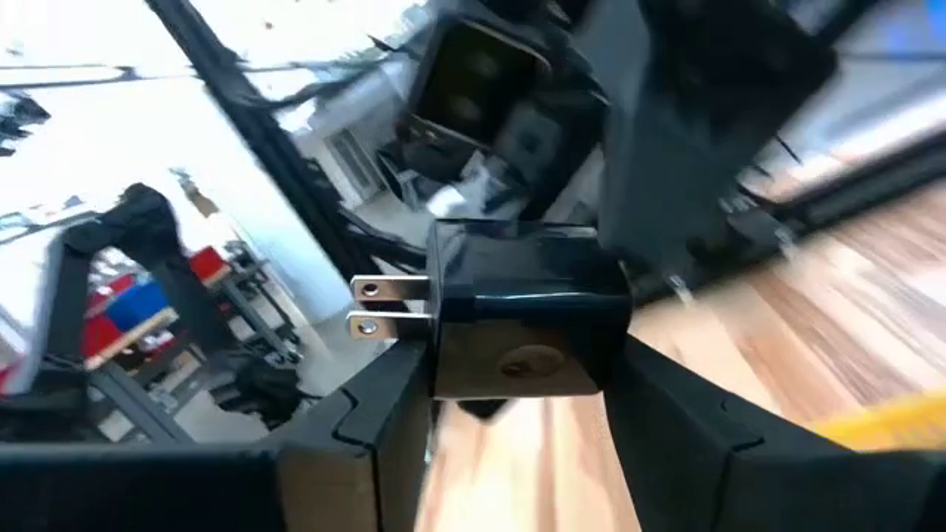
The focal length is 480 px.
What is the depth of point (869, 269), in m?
0.406
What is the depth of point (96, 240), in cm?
56.8
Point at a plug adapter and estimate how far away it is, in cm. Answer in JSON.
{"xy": [523, 319], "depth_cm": 8.8}
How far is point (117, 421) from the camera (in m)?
2.835
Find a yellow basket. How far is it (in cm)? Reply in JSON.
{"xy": [902, 426], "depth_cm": 24.1}
